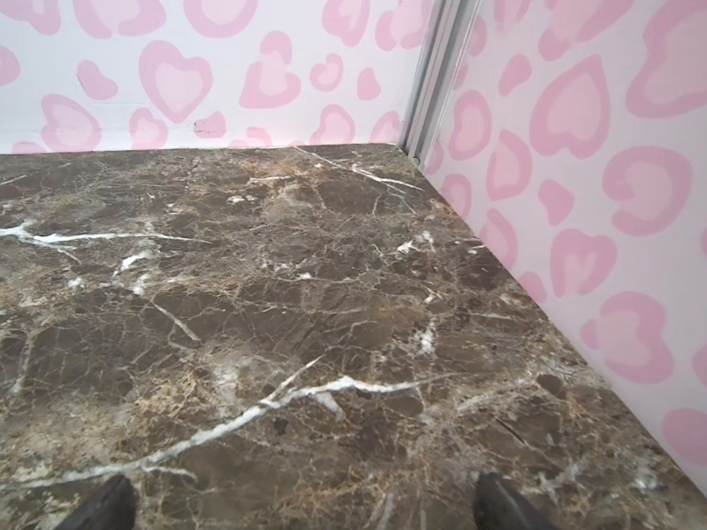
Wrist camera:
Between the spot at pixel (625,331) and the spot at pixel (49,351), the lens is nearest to the spot at pixel (49,351).
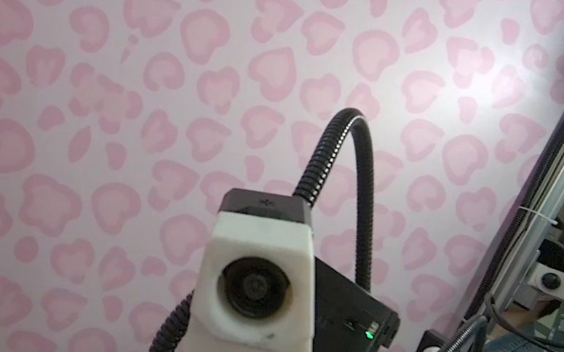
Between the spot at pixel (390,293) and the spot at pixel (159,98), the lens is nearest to the spot at pixel (159,98).
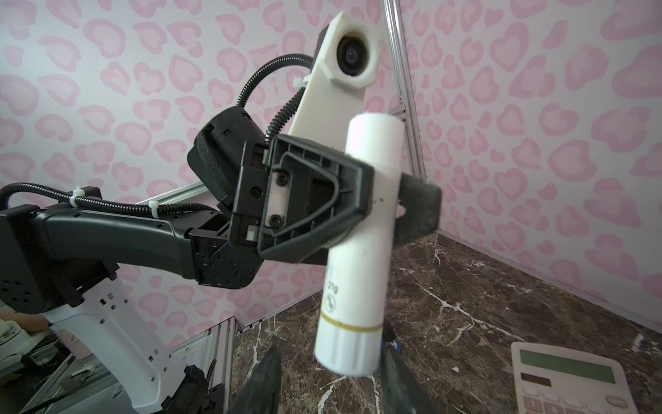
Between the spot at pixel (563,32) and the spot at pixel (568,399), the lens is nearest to the spot at pixel (568,399).
